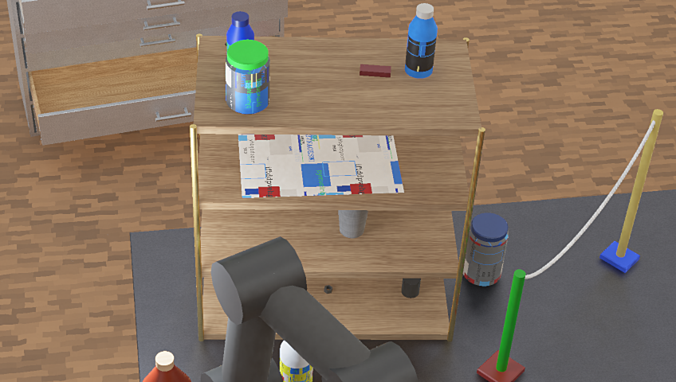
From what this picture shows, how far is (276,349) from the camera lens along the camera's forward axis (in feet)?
8.800

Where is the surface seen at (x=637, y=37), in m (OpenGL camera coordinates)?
(1.023, 0.527, -4.616)

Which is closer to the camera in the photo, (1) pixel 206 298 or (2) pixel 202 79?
(2) pixel 202 79

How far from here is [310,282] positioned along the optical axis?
9.177 ft

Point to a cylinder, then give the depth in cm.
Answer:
(410, 287), 275.6 cm

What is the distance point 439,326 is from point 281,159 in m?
0.494

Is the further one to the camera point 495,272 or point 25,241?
point 25,241

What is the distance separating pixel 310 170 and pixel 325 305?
363 mm

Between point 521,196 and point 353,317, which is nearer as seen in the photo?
point 353,317

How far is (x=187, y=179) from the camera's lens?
13.094ft

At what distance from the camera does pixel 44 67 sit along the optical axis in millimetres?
3929

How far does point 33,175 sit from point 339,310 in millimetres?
1551

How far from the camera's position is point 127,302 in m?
3.623

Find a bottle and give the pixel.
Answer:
[421, 43]

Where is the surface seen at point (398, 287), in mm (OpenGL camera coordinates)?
(125, -201, -2798)

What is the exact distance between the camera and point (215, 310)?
2.729m

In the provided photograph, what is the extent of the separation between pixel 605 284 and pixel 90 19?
1.622 metres

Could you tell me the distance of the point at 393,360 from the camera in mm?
2107

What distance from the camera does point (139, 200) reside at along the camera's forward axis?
3.917 meters
